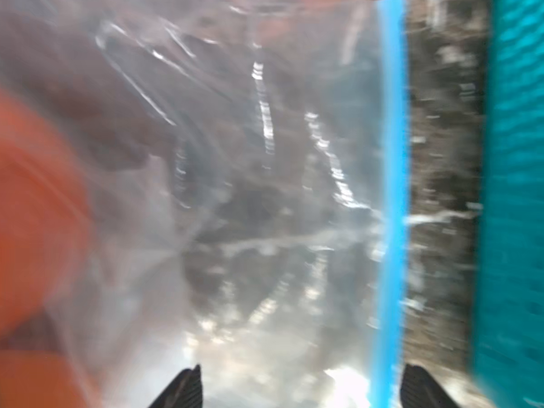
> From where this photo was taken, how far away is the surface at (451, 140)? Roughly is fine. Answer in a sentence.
Along the camera's viewing axis, the surface at (451, 140) is 19 cm out.
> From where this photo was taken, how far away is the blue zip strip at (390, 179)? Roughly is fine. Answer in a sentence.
Along the camera's viewing axis, the blue zip strip at (390, 179) is 18 cm out.
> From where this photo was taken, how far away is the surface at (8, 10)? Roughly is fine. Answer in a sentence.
Along the camera's viewing axis, the surface at (8, 10) is 14 cm out.
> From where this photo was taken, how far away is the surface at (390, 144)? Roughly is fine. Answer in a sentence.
Along the camera's viewing axis, the surface at (390, 144) is 18 cm out.
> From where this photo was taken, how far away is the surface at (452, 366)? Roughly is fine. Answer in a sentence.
Along the camera's viewing axis, the surface at (452, 366) is 18 cm out.
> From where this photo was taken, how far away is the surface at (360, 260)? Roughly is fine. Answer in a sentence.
Along the camera's viewing axis, the surface at (360, 260) is 17 cm out.
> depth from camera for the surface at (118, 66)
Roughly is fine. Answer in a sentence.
The depth of the surface at (118, 66) is 14 cm.
